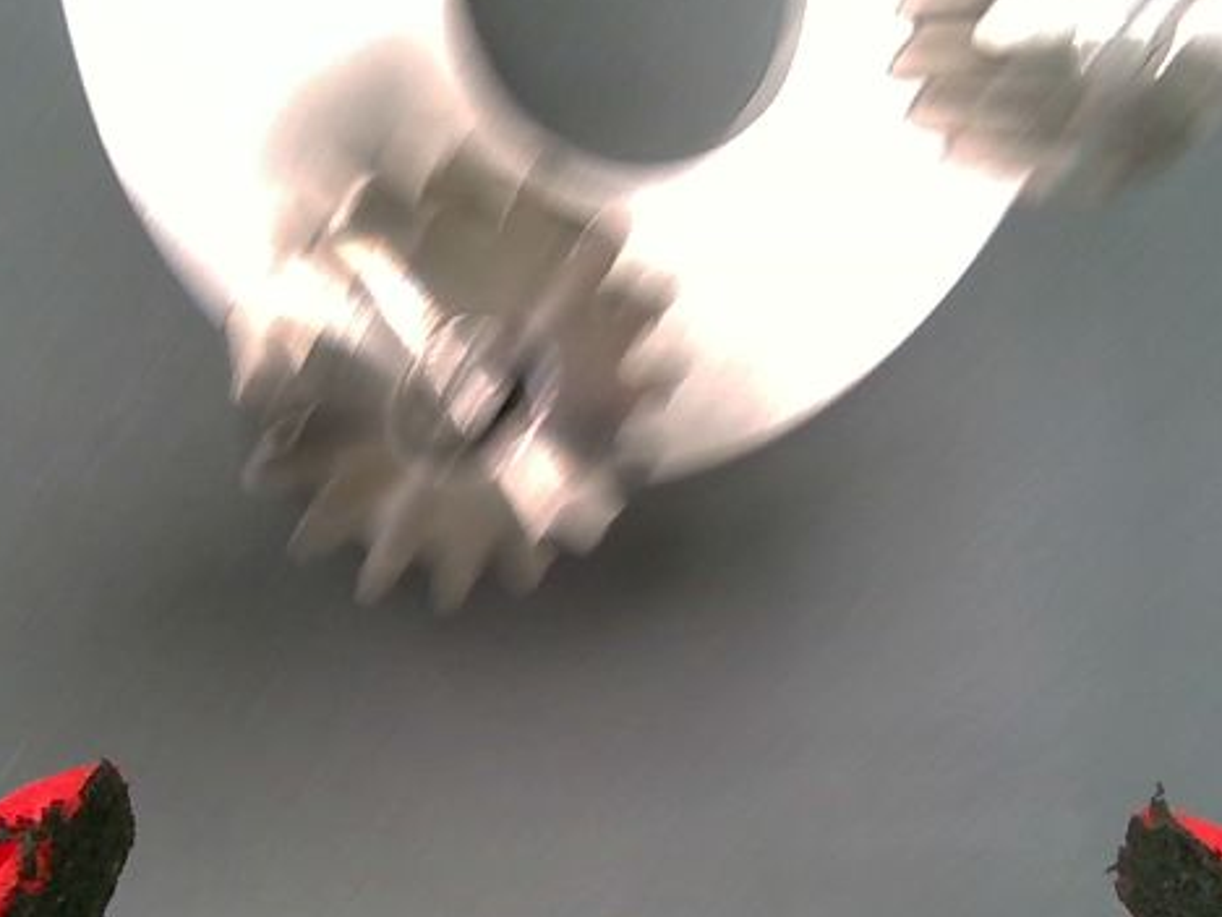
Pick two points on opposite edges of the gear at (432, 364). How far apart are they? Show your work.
True span: about 4.7 cm
Endpoints: (308, 240), (602, 534)
Span in the image = sqrt((602 - 308)^2 + (534 - 240)^2) = 416 px
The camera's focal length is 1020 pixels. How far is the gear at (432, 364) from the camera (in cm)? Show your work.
Distance from the camera = focal length * true span / span in the image = 1020 * 4.7 / 416 = 11.5 cm
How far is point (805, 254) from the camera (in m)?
0.150
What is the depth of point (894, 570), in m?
0.191
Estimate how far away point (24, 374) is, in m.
0.134
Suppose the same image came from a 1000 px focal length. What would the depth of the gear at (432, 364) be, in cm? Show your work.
Distance from the camera = focal length * true span / span in the image = 1000 * 4.7 / 416 = 11.3 cm
